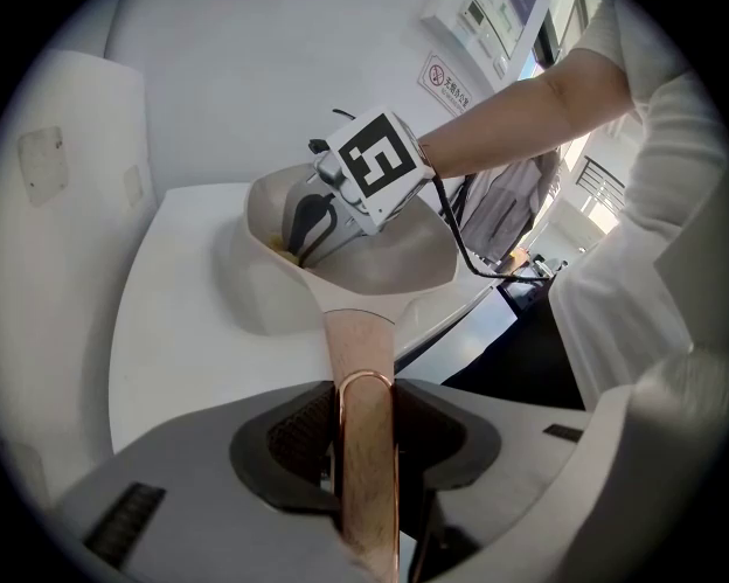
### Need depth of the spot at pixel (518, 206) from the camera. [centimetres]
62.3

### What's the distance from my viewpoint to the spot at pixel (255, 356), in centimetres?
13.1

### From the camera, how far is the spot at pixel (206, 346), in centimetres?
11.6

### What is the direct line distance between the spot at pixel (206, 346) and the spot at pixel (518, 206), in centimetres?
108.9

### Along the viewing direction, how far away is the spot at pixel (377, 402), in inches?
3.3

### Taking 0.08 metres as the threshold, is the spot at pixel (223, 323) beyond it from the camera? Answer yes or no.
yes

